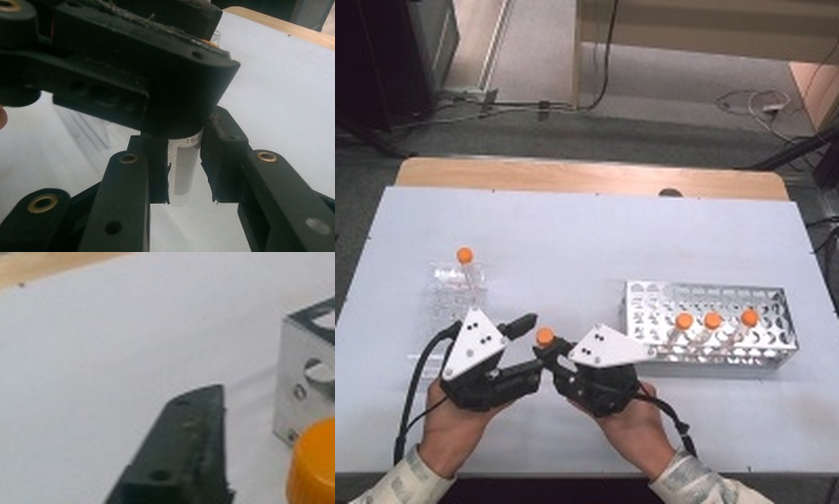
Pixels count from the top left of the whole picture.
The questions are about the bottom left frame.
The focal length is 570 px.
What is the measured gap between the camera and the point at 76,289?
0.452m

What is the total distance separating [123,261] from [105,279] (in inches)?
1.32

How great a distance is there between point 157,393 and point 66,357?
0.070 m

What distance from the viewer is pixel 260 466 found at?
0.291 metres

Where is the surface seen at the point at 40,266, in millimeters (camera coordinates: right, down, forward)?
(-105, -95, 527)

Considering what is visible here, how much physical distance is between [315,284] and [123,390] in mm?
197

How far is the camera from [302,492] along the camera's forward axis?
0.296ft

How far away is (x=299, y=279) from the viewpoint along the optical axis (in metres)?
0.459

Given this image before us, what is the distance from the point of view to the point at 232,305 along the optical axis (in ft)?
1.403

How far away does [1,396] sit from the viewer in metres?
0.350

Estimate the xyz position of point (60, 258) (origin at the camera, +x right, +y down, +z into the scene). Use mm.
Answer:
(-90, -105, 540)

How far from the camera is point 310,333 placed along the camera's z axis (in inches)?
10.06

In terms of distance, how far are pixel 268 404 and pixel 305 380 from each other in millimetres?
64

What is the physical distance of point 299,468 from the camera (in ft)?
0.301

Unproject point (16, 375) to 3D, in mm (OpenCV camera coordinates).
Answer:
(-88, -1, 367)

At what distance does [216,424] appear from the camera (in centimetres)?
9.3

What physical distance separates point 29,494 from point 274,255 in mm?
309
